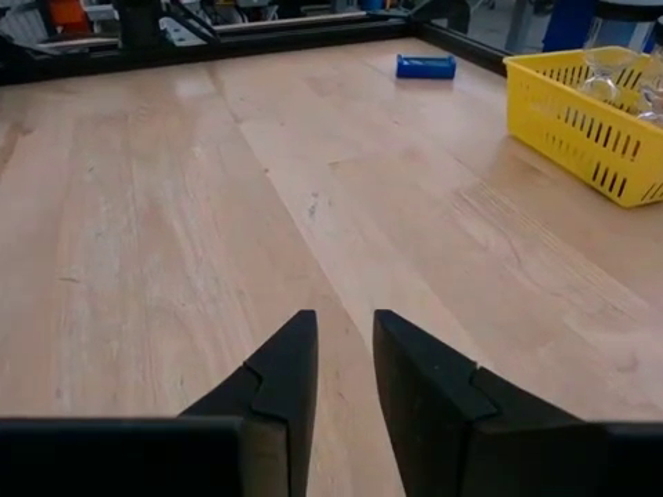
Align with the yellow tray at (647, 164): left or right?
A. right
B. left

A

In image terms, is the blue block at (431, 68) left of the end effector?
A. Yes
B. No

B

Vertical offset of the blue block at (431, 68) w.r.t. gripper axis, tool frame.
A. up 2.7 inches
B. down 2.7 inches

A

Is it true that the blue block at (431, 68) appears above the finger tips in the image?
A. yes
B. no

A

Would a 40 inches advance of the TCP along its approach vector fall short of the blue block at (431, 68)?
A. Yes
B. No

B

